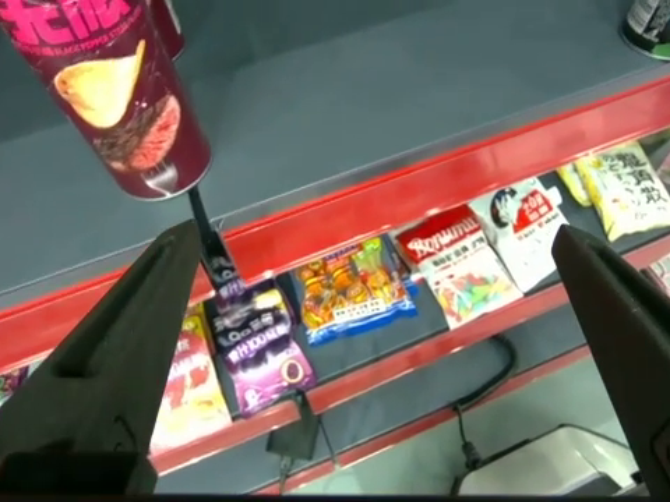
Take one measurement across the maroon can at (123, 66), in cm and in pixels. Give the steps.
Real size ≈ 6.0 cm
Endpoints: (65, 110), (160, 40)
Size in pixels = √((160 - 65)² + (110 - 40)²) = 118 px
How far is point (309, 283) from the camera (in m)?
0.67
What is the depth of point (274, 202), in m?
0.28
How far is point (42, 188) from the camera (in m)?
0.30
